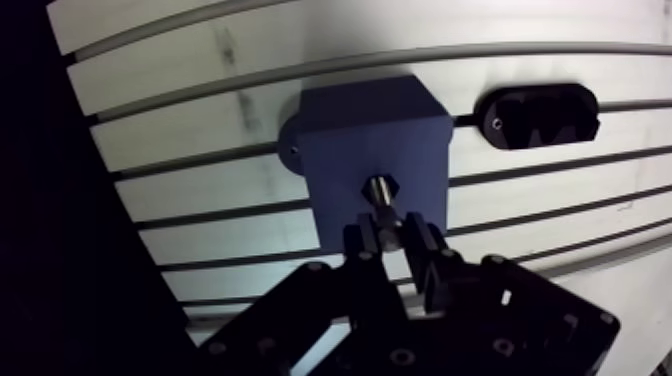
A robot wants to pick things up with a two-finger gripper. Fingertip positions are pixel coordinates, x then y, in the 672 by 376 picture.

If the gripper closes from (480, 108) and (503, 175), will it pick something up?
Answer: No

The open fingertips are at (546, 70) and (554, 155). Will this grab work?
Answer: Yes

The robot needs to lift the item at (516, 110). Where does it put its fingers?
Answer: [[534, 79], [548, 150]]

